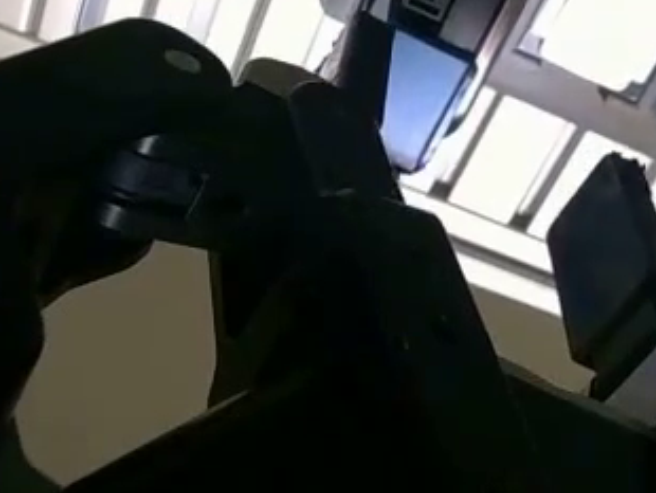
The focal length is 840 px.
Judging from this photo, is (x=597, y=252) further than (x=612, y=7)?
No

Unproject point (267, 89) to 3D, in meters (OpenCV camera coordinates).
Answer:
(-0.008, -0.021, 0.113)

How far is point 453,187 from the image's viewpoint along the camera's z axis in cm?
36.6

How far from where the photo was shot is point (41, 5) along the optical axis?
0.342 metres

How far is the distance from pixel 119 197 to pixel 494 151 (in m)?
0.276

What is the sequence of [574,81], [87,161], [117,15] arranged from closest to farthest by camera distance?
[87,161]
[574,81]
[117,15]

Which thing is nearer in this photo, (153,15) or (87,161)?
(87,161)

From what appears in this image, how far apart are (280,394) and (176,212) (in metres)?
0.031

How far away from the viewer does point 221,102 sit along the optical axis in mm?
102

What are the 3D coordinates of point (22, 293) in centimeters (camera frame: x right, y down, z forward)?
(-2.4, 0.4, 7.1)

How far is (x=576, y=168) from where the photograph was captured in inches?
13.88

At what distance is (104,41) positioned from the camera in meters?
0.101

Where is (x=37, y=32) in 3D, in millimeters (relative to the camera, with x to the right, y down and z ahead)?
(-116, -87, 350)

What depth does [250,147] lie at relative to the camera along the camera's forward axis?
3.99 inches

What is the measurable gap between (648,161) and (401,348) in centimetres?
30.5

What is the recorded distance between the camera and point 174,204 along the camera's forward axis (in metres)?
0.098

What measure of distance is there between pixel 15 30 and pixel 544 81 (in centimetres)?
21.4

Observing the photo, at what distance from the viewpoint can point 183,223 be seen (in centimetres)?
9.9

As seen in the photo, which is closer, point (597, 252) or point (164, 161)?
point (164, 161)

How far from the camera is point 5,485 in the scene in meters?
0.067

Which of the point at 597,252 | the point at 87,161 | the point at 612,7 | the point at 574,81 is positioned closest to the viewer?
the point at 87,161

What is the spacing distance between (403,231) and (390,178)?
0.049ft

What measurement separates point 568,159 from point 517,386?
28.2cm
